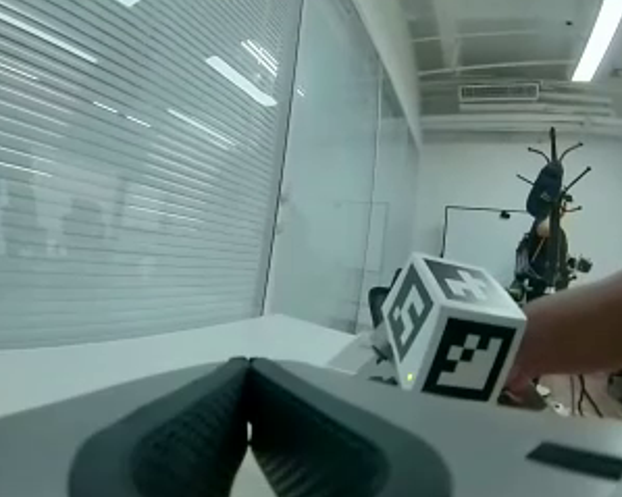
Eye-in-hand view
Relative to the camera, pixel 500,231 sits at a depth of 3.5 m.
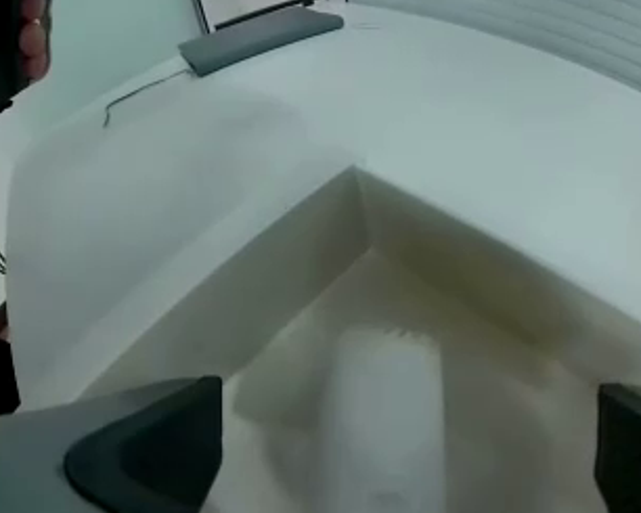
Relative to the camera, pixel 501,181 sits at a depth of 0.2 m.
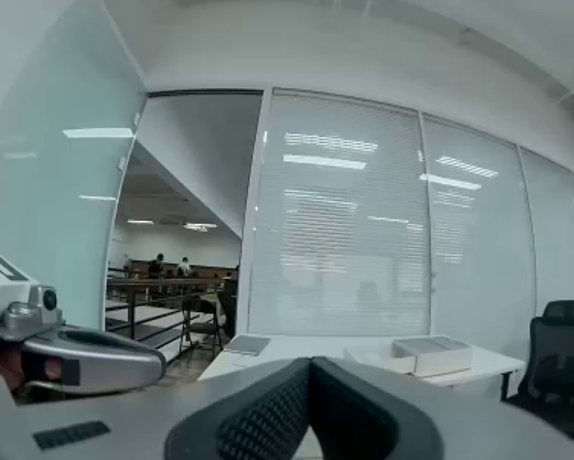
Relative to the camera, pixel 487,306 sits at a depth of 1.2 m.
